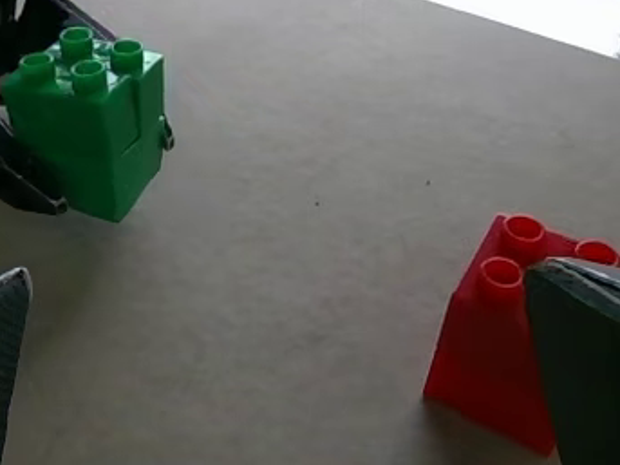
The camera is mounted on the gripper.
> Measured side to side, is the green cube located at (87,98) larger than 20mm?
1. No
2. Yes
2.
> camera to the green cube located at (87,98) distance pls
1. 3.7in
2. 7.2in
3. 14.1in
2.
